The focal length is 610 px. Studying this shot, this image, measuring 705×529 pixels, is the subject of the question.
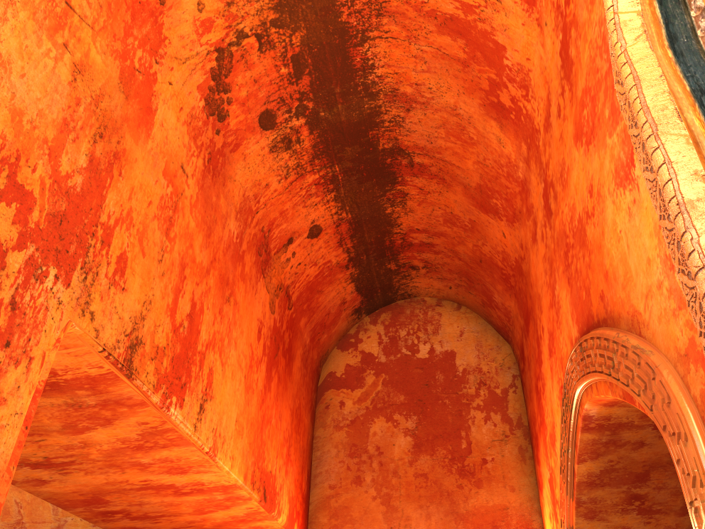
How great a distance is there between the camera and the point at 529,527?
494cm

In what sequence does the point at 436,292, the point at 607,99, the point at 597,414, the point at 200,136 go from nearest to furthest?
the point at 607,99
the point at 597,414
the point at 200,136
the point at 436,292

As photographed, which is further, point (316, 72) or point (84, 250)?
point (316, 72)

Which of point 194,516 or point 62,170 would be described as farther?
point 194,516

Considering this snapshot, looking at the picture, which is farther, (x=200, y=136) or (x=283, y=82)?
(x=283, y=82)

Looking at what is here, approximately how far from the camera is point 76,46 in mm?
2769

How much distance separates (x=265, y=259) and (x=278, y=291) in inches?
14.6

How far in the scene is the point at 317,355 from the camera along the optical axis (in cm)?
617

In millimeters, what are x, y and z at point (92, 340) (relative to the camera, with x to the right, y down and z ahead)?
(-973, 302, 2625)

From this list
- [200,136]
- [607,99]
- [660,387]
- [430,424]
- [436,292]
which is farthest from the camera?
[436,292]

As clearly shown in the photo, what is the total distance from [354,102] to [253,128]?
0.80 m

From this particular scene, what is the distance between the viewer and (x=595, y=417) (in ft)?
10.0

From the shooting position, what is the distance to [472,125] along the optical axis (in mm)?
4491

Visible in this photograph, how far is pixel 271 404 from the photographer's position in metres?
4.73

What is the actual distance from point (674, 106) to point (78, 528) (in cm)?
597

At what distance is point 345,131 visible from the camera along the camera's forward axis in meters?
4.86

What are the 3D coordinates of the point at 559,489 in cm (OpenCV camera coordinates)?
(136, 148, 370)

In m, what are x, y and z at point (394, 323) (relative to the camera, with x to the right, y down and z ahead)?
(0.45, 0.63, 6.52)

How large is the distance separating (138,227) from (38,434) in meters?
1.13

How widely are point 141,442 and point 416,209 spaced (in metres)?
3.08

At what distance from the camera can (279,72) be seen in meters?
4.28

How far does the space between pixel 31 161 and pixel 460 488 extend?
4249 mm

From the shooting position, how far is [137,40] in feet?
10.7
